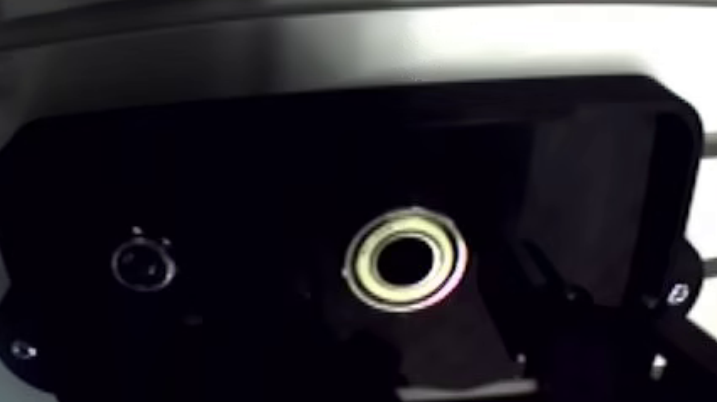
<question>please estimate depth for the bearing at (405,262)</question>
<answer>Depth: 18.3 cm.</answer>
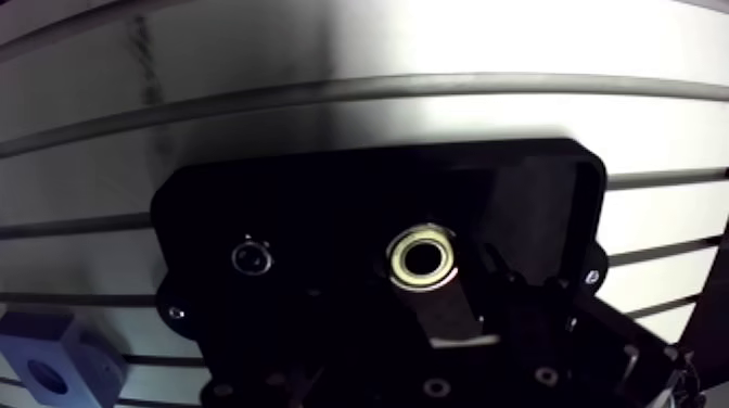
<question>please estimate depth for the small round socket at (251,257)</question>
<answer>Depth: 18.1 cm.</answer>
